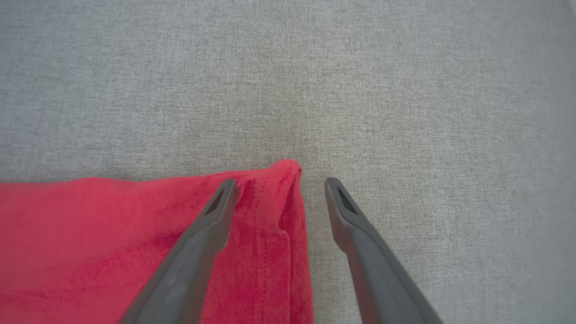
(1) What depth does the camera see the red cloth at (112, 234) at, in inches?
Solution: Looks like 4.0 in.
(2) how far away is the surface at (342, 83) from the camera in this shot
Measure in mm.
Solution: Roughly 131 mm from the viewpoint.
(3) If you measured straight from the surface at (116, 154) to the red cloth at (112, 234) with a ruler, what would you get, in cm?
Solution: Roughly 4.1 cm.
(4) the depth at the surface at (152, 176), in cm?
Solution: Close to 11.4 cm.
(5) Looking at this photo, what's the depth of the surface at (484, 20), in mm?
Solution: Estimated at 152 mm.
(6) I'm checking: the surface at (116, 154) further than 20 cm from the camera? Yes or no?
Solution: no
